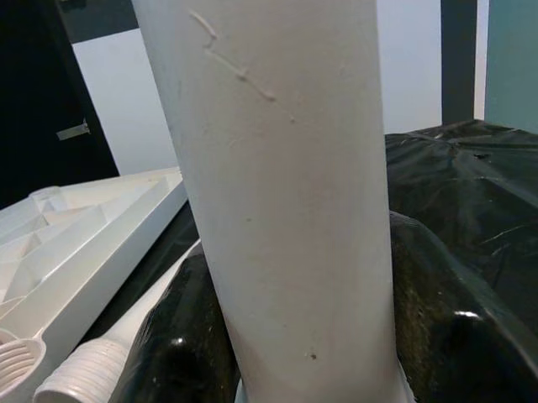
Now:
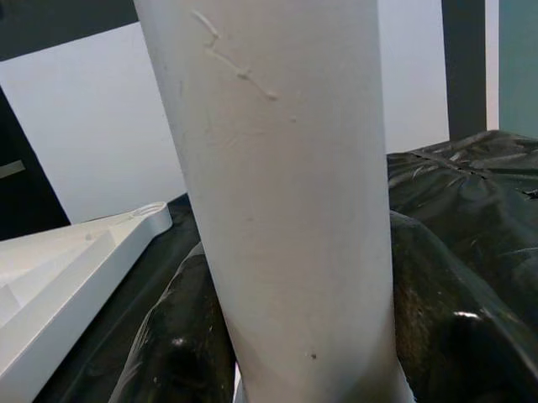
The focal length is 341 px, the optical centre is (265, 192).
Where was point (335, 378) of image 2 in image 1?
moved
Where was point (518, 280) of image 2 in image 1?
[446, 191]
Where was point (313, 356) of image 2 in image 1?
moved
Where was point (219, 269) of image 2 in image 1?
on the gripper
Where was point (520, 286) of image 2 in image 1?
[446, 193]
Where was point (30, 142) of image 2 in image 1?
[96, 110]
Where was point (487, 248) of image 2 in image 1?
[436, 179]
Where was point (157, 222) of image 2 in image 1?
hidden
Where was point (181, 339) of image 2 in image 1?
on the gripper
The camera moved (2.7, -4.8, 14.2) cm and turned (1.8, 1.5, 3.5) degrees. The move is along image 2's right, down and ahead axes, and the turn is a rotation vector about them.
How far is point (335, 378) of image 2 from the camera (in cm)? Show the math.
In image 1: it moved, so can't triangulate
Estimated depth ≈ 6.2 cm
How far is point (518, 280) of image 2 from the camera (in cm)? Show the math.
In image 1: (446, 191)
Lens distortion: small
With the camera's turn undone = (446, 191) rotated by (-1.8, -1.5, -3.5) degrees = (435, 191)
Parallax in y = 191 − 280 = -89 px
Pixels from centre = 191 − 192 = -1 px
Depth = (focal length × move down − pixels from centre × move ahead) / parallax = (341 × (-4.8) − (-1) × 14.2) / (-89) = (-1636.8 − (-14.2)) / (-89) = -1622.6 / (-89) = 18.2 cm
